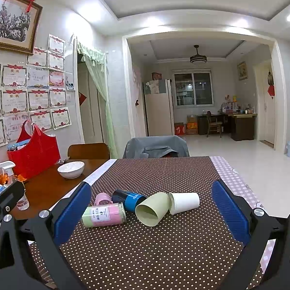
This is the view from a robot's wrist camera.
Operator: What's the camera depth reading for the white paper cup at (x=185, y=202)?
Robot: Around 41.4 centimeters
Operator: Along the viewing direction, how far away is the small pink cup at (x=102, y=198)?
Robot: Around 45.9 centimeters
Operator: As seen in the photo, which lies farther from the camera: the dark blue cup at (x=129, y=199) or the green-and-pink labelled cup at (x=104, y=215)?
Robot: The dark blue cup
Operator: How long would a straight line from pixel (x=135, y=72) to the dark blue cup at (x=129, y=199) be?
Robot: Around 327.0 centimeters
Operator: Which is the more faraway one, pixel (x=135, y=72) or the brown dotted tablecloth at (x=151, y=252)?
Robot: Pixel (x=135, y=72)
